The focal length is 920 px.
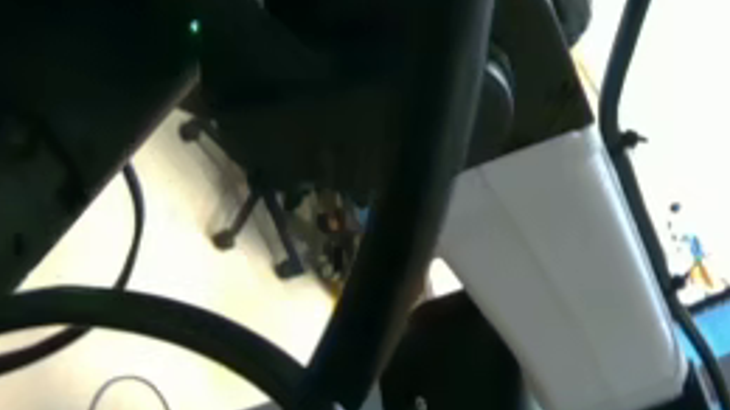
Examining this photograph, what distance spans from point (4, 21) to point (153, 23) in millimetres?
28

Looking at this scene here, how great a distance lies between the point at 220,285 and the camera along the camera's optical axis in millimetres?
2620

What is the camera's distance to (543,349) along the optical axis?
0.304 metres

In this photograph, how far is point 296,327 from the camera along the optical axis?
9.642ft

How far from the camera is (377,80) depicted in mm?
166

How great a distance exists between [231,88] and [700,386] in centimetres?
23.7

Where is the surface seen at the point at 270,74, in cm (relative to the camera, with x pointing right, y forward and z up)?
(-1.8, 17.2, 2.5)

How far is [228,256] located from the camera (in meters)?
2.731

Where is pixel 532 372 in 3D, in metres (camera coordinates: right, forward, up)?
(0.059, 0.321, -0.058)

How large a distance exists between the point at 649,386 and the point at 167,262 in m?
2.202

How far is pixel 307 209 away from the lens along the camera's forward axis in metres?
3.056

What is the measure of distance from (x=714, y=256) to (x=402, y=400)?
12.583ft

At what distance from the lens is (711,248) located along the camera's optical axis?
388.6cm

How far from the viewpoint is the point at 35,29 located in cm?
16.9

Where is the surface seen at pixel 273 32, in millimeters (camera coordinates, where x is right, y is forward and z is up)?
(-17, 173, 33)

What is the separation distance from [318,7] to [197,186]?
2.607 meters

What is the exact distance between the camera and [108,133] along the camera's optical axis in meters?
0.182
